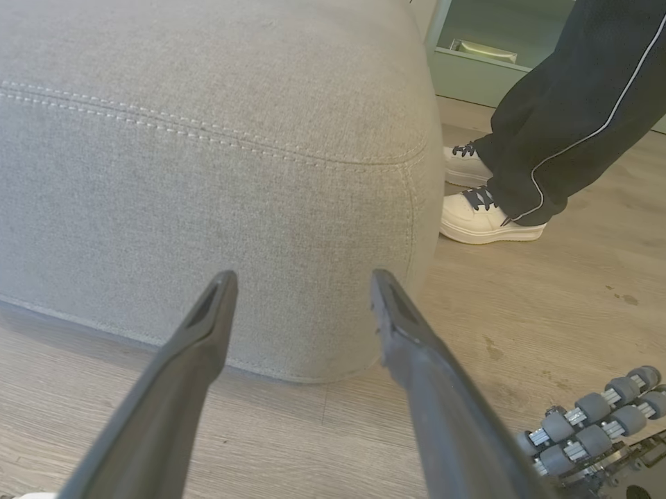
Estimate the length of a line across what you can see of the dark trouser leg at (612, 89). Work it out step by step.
Actual span: about 19.7 cm
Edge pixels: (564, 41), (651, 127)
Span in the image = sqrt((651 - 564)^2 + (127 - 41)^2) = 122 px
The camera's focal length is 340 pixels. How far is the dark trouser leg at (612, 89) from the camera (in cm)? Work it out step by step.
Depth = focal length * actual span / span in the image = 340 * 19.7 / 122 = 54.9 cm
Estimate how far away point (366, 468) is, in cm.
38.1
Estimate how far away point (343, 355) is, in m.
0.29
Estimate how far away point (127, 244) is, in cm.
24.0
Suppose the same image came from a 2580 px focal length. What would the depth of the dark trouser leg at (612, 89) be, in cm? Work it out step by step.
Depth = focal length * actual span / span in the image = 2580 * 19.7 / 122 = 416.6 cm
